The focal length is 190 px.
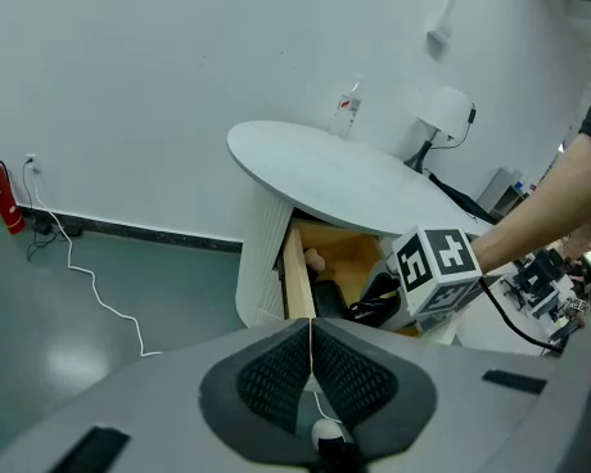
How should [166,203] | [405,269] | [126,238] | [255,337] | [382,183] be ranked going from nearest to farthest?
[255,337] → [405,269] → [382,183] → [166,203] → [126,238]

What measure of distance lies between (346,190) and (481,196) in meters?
1.41

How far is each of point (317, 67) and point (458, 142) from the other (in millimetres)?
778

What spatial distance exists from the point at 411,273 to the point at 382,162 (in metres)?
0.51

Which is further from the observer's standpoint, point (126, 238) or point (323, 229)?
point (126, 238)

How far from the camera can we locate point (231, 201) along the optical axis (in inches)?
34.15

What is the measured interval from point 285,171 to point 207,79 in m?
0.56

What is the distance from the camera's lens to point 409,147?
75.0 cm

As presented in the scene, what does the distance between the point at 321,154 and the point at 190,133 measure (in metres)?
0.55

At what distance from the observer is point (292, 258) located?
38.4 cm

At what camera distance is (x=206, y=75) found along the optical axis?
50.8cm

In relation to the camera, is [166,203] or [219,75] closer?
[219,75]

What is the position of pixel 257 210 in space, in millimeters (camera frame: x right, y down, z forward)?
(-93, -64, 467)

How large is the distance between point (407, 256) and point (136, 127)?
954 millimetres

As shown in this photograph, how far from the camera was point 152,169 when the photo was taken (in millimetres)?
707

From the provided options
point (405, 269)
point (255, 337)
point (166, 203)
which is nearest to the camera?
point (255, 337)

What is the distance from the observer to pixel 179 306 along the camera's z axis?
2.606ft

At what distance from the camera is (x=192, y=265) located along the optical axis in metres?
0.96

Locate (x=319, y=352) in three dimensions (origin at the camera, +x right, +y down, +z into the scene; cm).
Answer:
(1.3, 6.5, 9.9)

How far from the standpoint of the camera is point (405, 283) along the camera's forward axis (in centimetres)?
20.3

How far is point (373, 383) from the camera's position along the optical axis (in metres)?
0.06

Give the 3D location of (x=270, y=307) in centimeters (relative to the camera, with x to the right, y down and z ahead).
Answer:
(-8.1, 22.9, 60.2)

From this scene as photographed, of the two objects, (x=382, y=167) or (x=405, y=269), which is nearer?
(x=405, y=269)
